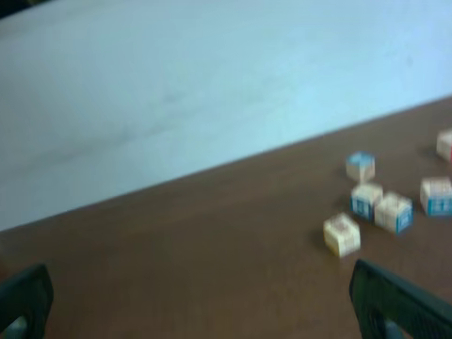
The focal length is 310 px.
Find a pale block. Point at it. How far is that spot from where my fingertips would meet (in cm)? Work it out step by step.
Where the fingertips would meet: pixel (200, 278), depth ≈ 9.5 cm
Pale block: pixel (341, 229), depth ≈ 37.5 cm
Ahead = object depth - fingertip depth = 37.5 - 9.5 = 28.0 cm
Right of the fingertips ≈ 17.1 cm
Down from the fingertips ≈ 3.9 cm
Distance = √(ahead² + right² + down²) = √(28.0² + 17.1² + 3.9²) = 33.0 cm
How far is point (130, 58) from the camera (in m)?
0.537
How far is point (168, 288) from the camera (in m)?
0.419
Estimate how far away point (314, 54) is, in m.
0.556
